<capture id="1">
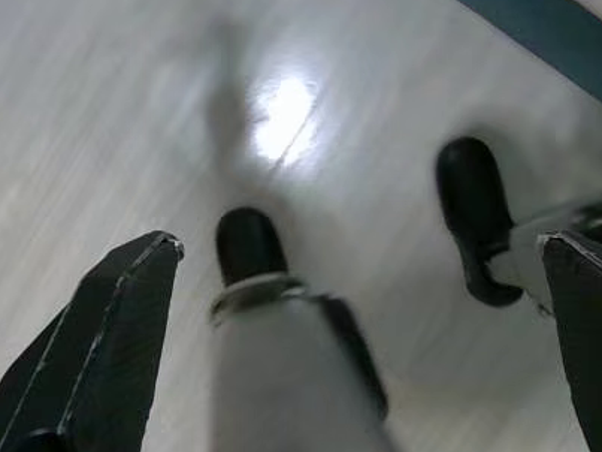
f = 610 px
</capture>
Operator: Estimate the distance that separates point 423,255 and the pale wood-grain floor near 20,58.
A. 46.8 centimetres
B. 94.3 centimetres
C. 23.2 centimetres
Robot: A. 46.8 centimetres
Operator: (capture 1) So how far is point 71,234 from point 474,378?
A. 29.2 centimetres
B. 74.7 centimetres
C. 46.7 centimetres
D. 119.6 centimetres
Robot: C. 46.7 centimetres
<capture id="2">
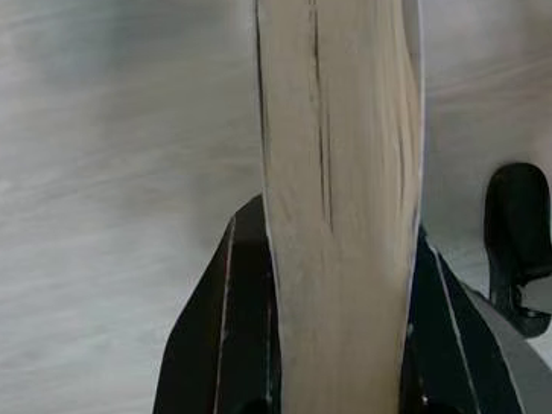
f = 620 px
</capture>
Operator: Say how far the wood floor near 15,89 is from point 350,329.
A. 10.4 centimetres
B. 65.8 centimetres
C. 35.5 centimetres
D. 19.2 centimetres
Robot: B. 65.8 centimetres
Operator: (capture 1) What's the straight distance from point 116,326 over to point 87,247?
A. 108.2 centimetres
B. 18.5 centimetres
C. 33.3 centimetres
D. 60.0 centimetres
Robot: D. 60.0 centimetres
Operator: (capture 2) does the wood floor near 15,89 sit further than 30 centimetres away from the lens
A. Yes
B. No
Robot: A. Yes
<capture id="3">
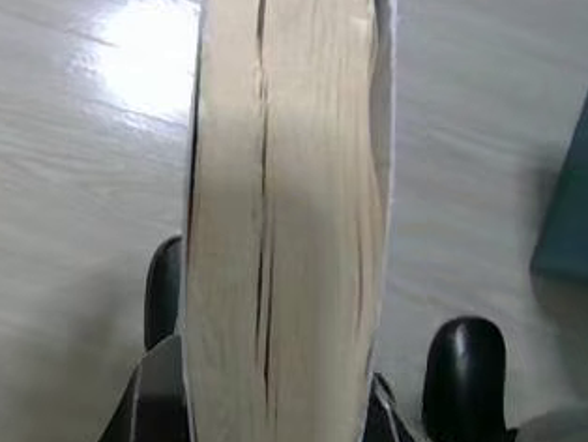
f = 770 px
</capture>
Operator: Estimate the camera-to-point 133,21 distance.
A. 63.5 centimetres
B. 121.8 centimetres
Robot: A. 63.5 centimetres
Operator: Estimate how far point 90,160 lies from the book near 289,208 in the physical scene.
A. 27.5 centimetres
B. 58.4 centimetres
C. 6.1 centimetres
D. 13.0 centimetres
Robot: B. 58.4 centimetres
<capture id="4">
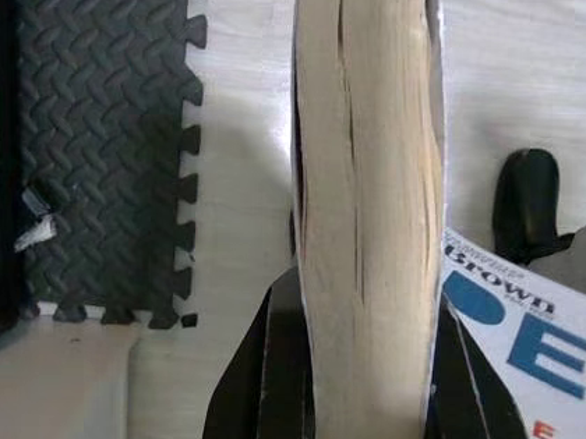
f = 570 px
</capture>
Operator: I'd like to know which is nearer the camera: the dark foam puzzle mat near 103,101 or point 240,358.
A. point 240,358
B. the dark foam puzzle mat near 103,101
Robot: A. point 240,358
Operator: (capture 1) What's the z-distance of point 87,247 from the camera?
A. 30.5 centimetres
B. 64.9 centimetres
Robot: B. 64.9 centimetres
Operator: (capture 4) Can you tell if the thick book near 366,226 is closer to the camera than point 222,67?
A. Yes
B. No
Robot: A. Yes
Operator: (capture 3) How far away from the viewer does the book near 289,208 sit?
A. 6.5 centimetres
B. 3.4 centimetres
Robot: A. 6.5 centimetres
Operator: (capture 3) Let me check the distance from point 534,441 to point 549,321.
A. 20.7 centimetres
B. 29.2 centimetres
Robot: A. 20.7 centimetres
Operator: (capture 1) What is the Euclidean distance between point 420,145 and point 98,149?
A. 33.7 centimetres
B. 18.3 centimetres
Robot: A. 33.7 centimetres
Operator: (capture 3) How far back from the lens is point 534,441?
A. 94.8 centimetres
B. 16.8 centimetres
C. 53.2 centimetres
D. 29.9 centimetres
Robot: C. 53.2 centimetres
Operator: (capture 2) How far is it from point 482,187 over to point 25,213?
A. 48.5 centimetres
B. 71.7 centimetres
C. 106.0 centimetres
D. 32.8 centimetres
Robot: A. 48.5 centimetres
